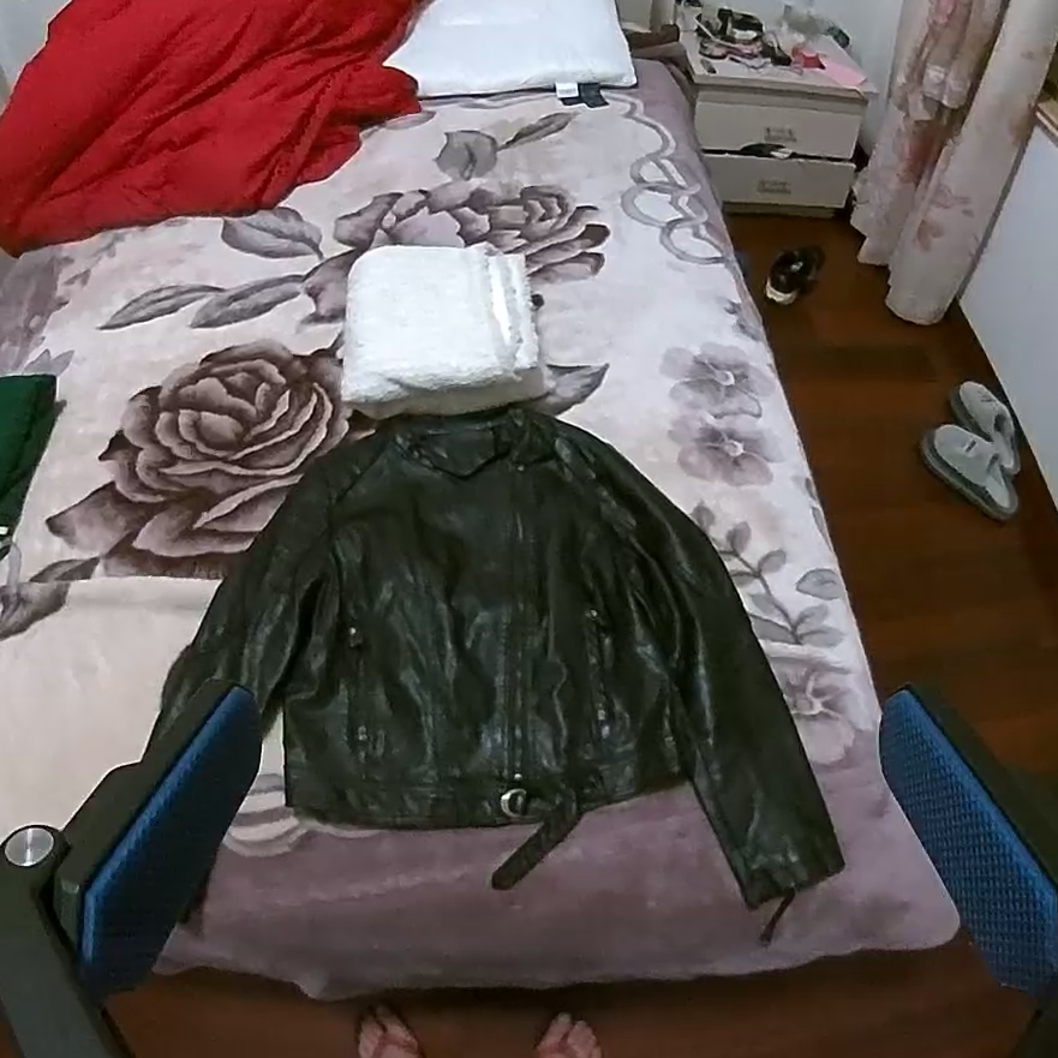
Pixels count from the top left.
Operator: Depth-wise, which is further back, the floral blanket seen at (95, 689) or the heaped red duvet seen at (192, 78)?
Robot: Farther: the heaped red duvet
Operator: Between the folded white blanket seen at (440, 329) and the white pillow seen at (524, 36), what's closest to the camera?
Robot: The folded white blanket, by the look of it.
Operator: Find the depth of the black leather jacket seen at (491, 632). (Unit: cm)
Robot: Looks like 82.8 centimeters.
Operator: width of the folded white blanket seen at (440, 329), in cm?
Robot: roughly 27.7 centimeters
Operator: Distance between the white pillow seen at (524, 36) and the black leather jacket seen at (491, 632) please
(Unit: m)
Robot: Somewhere around 1.476 meters.
